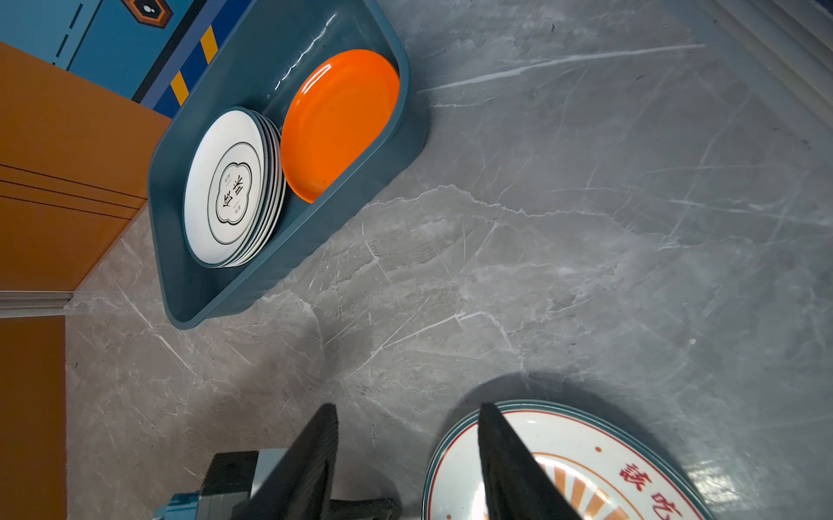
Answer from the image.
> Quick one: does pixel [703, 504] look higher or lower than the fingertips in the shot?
lower
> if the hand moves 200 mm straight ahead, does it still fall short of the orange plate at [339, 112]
yes
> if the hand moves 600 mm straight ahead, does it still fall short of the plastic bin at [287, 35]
no
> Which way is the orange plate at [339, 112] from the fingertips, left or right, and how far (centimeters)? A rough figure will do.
7 cm left
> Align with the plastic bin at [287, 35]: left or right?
left
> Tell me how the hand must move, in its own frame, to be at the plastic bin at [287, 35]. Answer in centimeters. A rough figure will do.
13 cm left, then 14 cm up, then 34 cm forward
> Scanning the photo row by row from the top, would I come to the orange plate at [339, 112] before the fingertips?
yes
